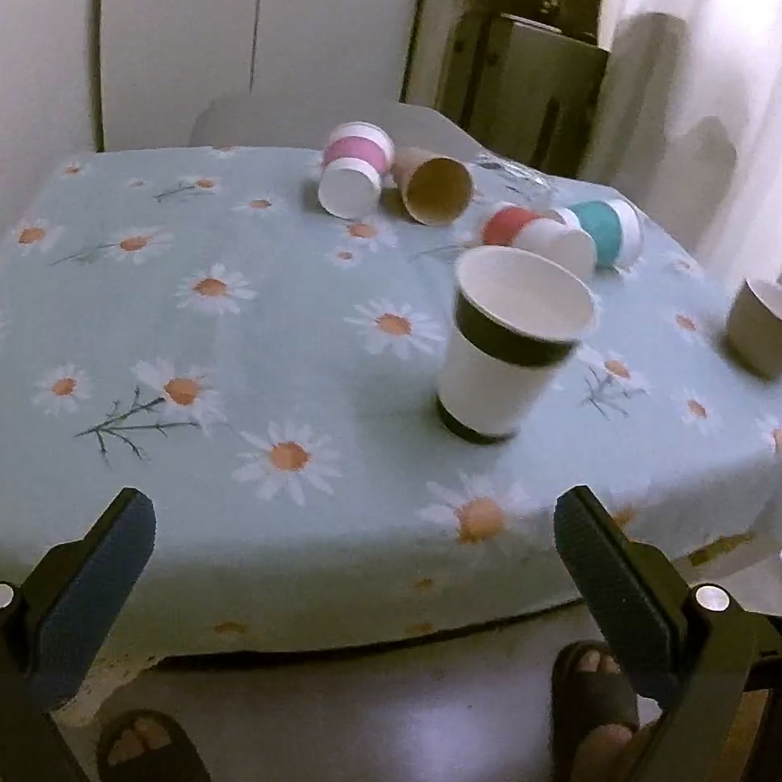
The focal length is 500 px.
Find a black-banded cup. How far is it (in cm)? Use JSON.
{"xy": [524, 314], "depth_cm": 22.0}
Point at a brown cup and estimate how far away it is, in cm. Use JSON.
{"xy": [434, 183], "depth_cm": 46.1}
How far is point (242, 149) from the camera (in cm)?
56.3
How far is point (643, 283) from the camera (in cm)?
46.2
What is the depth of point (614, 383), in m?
0.331
